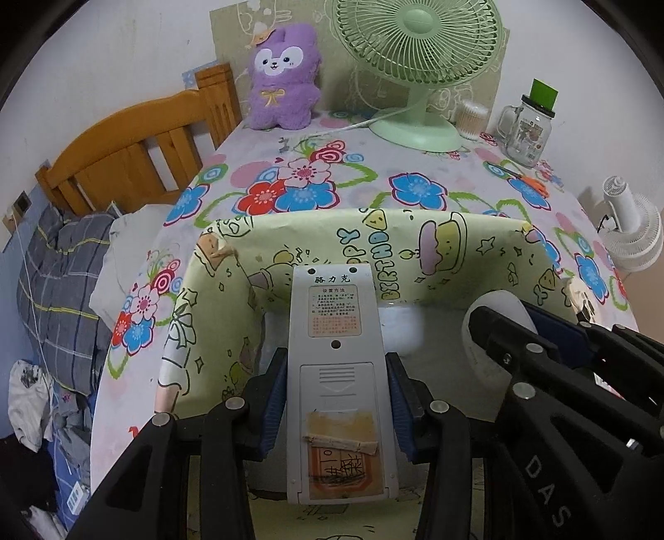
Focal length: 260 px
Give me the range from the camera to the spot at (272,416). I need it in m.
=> 0.08 m
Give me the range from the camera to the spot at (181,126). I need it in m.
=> 0.42 m
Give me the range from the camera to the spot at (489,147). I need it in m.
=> 0.38 m
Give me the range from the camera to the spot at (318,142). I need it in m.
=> 0.36 m
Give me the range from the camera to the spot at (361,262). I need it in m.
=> 0.14 m
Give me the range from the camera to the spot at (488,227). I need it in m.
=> 0.13 m
